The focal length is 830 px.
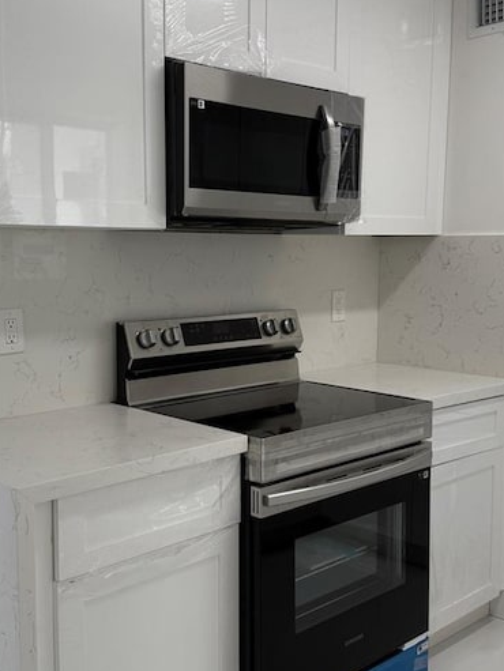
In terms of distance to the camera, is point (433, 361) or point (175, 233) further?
point (433, 361)

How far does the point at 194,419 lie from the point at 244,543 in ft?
1.20

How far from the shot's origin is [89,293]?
2.36 meters

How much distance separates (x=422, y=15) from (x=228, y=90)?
1.05 meters

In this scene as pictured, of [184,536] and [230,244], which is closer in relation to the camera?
[184,536]

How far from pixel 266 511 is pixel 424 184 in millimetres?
1473

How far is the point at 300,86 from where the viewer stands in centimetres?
238

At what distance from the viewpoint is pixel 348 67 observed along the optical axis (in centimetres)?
260

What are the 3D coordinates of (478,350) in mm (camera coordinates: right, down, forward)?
(821, 54, 2992)

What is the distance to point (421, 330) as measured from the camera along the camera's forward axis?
10.4 feet

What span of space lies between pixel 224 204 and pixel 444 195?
3.90 feet

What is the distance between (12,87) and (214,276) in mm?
1022

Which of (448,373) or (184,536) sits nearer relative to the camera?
(184,536)

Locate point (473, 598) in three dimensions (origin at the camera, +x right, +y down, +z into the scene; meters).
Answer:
(0.75, 0.89, 2.81)

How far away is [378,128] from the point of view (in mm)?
2752

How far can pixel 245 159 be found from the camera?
7.32 feet

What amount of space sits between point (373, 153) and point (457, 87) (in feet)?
1.69

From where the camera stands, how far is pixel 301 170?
94.3 inches

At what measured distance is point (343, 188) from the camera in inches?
99.3

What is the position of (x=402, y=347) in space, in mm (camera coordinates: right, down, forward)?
(588, 48, 3231)

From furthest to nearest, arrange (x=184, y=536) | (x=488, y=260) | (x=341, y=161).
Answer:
(x=488, y=260) → (x=341, y=161) → (x=184, y=536)

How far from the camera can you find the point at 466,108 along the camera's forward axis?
298 centimetres

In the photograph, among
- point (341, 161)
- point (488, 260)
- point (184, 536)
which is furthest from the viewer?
point (488, 260)
